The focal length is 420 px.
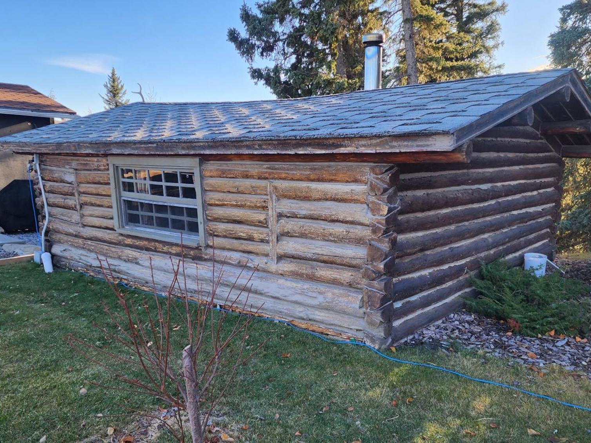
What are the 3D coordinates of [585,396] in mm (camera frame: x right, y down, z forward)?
(2603, 1567, 3750)

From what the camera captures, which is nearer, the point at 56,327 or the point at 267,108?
the point at 56,327

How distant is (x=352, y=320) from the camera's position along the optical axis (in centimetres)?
487

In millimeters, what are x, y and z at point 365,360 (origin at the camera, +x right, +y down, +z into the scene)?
(728, 1454, 4411)

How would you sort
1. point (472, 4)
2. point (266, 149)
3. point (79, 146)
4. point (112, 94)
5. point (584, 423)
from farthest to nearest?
point (112, 94)
point (472, 4)
point (79, 146)
point (266, 149)
point (584, 423)

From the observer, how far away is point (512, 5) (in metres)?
19.2

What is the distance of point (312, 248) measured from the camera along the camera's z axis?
203 inches

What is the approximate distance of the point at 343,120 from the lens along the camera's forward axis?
4.86 metres

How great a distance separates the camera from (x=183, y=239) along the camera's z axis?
6.50 m

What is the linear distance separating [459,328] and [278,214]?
2.73m

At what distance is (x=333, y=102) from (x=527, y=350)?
14.3 feet

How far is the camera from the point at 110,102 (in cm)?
4060

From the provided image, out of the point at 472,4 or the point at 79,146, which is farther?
the point at 472,4

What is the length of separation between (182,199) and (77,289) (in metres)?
2.51

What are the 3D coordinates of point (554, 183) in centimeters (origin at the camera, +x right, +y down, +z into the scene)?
(523, -77, 845)

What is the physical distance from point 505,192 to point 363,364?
4.06 m

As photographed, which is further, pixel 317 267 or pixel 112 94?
pixel 112 94

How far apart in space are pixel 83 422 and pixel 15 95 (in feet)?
47.5

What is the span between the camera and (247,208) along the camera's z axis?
5.71m

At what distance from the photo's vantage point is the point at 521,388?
3884mm

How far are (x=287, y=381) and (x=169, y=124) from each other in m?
4.90

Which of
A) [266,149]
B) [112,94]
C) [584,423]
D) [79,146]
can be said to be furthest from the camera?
[112,94]

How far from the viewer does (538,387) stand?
3892mm
